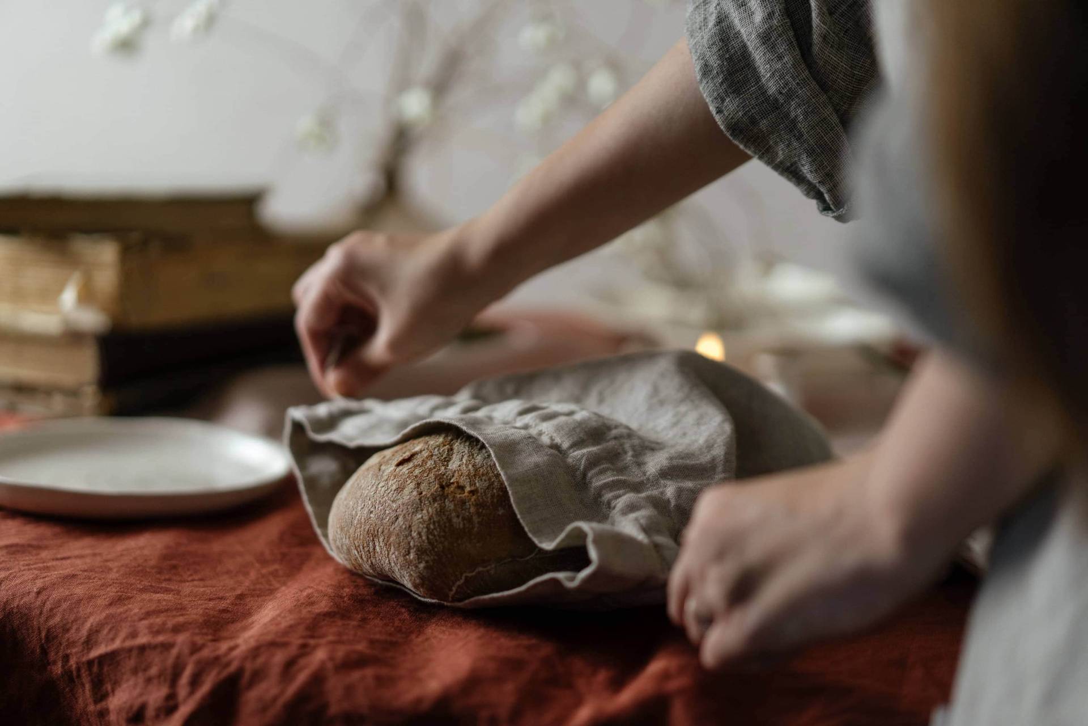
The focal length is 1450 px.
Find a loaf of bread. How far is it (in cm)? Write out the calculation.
Location: (437, 522)
Edges: (340, 493), (585, 565)
Span in pixels = sqrt((585 - 340)**2 + (565 - 493)**2) = 255 px
True span ~ 12.0 cm
Depth = focal length * true span / span in pixels = 1450 * 12.0 / 255 = 68.2 cm
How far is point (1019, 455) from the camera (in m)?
0.539
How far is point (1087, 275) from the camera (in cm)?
51.5
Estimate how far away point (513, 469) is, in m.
0.673
